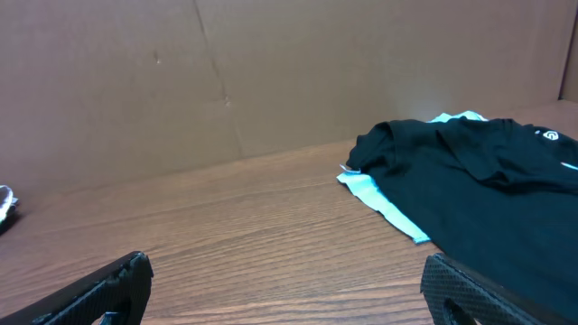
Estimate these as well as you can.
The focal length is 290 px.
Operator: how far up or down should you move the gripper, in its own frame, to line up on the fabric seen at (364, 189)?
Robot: 150 millimeters down
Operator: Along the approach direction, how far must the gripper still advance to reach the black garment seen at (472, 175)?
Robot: Approximately 259 millimeters
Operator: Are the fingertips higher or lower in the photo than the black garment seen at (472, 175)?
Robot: Lower
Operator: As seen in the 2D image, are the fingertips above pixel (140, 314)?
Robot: Yes
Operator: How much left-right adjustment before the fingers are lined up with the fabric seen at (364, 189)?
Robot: 115 millimeters right
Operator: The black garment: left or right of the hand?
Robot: Right
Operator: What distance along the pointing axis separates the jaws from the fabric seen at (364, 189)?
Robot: Approximately 313 millimeters
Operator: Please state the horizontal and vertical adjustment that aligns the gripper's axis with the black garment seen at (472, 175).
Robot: 236 millimeters right, 99 millimeters down
